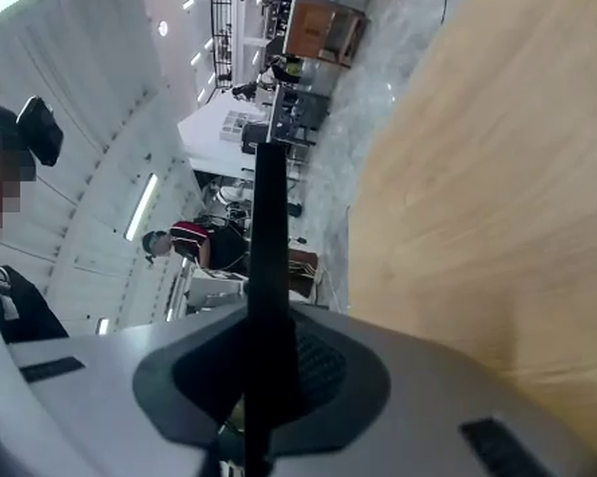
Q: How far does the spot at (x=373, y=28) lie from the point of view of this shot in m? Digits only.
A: 1.17
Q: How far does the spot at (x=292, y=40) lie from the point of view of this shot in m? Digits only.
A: 1.42
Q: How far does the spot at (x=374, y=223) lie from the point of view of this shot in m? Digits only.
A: 0.36
